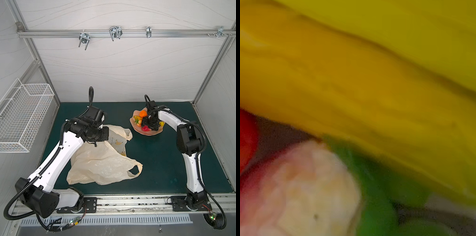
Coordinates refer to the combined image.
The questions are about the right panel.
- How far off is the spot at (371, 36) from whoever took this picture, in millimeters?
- 65 mm.
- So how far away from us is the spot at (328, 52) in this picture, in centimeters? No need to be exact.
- 7 cm.
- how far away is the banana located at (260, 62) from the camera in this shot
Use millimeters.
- 61 mm.
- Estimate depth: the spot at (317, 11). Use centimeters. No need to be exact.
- 6 cm.
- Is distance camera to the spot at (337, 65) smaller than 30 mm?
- No.
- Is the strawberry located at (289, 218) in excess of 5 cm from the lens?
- Yes.
